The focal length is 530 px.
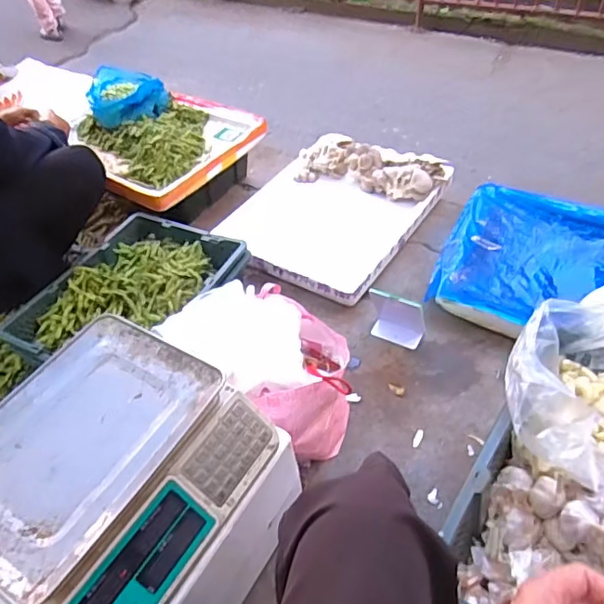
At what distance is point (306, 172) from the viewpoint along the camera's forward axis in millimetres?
1616

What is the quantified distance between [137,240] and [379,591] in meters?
1.127

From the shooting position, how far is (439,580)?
471 millimetres

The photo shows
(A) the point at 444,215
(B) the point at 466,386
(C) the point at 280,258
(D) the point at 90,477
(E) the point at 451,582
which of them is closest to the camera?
(E) the point at 451,582

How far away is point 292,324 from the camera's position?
3.128 ft

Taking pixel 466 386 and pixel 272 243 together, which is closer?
pixel 466 386

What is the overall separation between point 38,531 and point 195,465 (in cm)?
18.2

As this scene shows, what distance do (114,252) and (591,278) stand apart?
1.140 metres

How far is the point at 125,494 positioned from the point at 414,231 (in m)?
1.077

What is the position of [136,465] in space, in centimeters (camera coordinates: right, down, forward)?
(-19.7, 19.4, 62.9)

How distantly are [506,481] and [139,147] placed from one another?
4.147ft

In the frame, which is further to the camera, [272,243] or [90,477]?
[272,243]

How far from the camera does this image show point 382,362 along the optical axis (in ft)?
3.779

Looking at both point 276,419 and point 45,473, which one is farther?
point 276,419

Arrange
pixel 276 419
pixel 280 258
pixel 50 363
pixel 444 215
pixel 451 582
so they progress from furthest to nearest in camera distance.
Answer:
pixel 444 215, pixel 280 258, pixel 276 419, pixel 50 363, pixel 451 582

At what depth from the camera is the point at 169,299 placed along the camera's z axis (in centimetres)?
113.7

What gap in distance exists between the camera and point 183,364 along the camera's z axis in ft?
2.362

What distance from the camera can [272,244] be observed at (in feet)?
4.486

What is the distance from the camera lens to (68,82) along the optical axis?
7.583ft

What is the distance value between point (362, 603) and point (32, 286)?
1.033m

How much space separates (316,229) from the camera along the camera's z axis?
1.431 meters

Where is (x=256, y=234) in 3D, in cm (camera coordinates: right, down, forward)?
(-11.9, -17.7, 139.1)

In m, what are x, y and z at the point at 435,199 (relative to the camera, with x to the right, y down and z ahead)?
(0.375, -0.289, 1.488)
